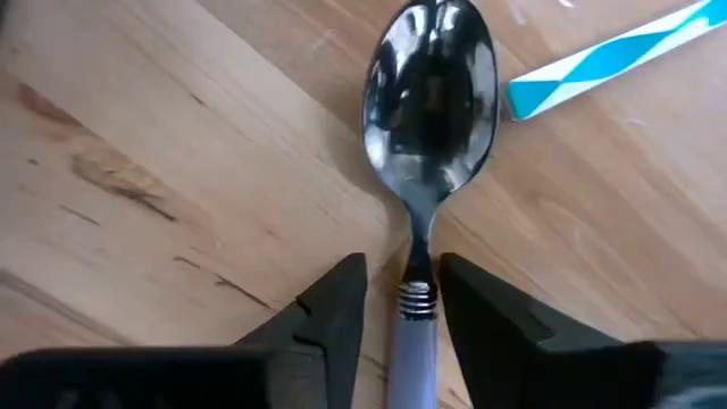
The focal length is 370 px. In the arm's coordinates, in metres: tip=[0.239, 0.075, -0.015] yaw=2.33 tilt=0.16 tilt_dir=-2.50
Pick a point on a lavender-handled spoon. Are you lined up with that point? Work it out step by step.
Lavender-handled spoon: at (429, 91)
Where the gripper would land: (406, 268)
Error right in the picture ≈ 0.002 m
Error up in the picture ≈ 0.049 m
Picture right, in the arm's axes = (cos(yaw), sin(yaw)) = (cos(2.33), sin(2.33)) = (-0.688, 0.725)
Picture up, in the arm's axes = (-sin(yaw), cos(yaw)) = (-0.725, -0.688)
Move = error right × picture right + error up × picture up = 0.002 × (-0.688, 0.725) + 0.049 × (-0.725, -0.688) = (-0.037, -0.032) m
New position = tip + move = (0.239, 0.075) + (-0.037, -0.032) = (0.202, 0.043) m
Distance to move = √((-0.037)² + (-0.032)²) = 0.049 m
Lined up (within 0.02 m)? 0.049 ≥ 0.02, so no
